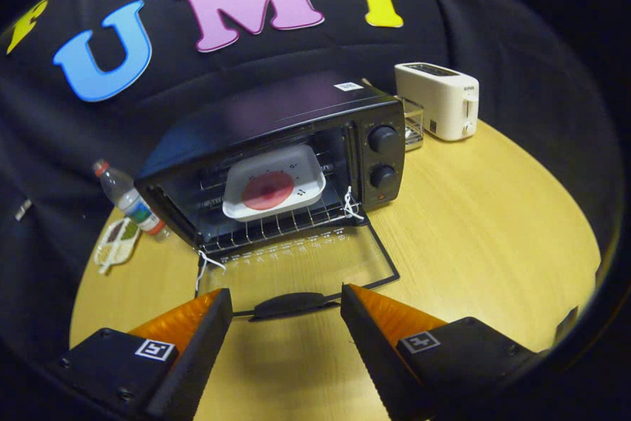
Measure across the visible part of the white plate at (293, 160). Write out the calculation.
True size ≈ 15.2 cm
Edge pixels: (223, 195), (321, 170)
Size in pixels = √((321 − 223)² + (195 − 170)²) = 101 px
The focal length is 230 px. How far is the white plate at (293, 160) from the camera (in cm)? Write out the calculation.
Depth = focal length × true size / size in pixels = 230 × 15.2 / 101 = 34.6 cm
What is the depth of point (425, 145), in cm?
43.8
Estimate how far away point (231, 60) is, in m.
0.513
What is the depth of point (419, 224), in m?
0.309
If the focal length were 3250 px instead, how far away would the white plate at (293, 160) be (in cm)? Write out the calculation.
Depth = focal length × true size / size in pixels = 3250 × 15.2 / 101 = 489.1 cm
